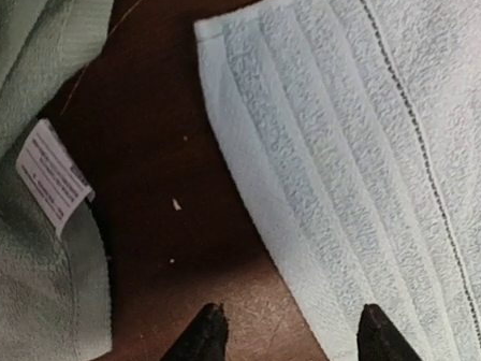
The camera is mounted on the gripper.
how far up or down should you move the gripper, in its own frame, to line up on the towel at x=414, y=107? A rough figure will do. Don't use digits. four centimetres up
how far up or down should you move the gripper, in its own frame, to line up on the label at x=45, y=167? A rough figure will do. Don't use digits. four centimetres up
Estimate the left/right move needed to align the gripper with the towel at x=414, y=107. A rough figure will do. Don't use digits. five centimetres to the right
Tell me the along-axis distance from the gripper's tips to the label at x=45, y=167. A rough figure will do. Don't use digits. two centimetres
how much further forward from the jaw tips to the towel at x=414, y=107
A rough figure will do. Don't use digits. seven centimetres
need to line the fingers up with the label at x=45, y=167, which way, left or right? left
